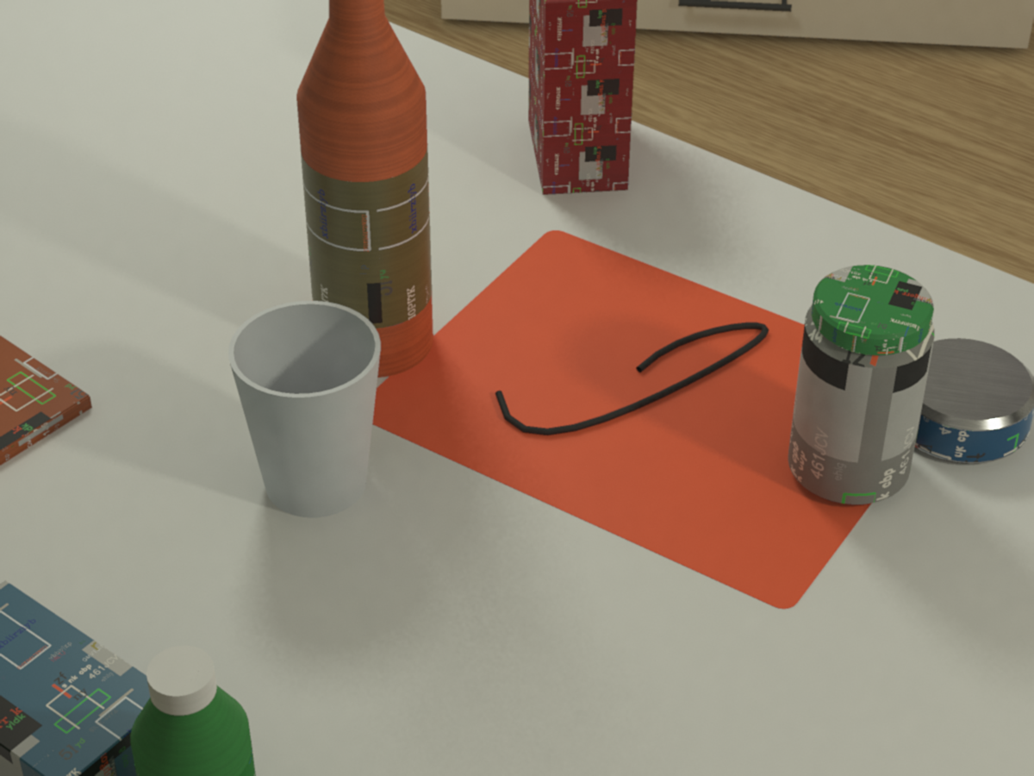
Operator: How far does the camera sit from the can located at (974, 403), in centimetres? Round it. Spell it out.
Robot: One hundred twenty centimetres
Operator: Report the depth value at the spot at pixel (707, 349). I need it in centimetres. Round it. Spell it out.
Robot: One hundred twenty-nine centimetres
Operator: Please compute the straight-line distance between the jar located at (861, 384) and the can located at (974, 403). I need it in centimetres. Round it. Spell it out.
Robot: Twelve centimetres
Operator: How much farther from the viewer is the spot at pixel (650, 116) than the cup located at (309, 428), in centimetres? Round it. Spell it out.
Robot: One hundred seventy centimetres
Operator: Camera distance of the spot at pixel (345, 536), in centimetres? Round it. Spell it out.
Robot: One hundred sixteen centimetres
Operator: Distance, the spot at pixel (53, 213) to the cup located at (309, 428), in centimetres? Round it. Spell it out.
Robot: Thirty-eight centimetres
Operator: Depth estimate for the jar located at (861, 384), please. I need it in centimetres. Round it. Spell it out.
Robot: One hundred eleven centimetres
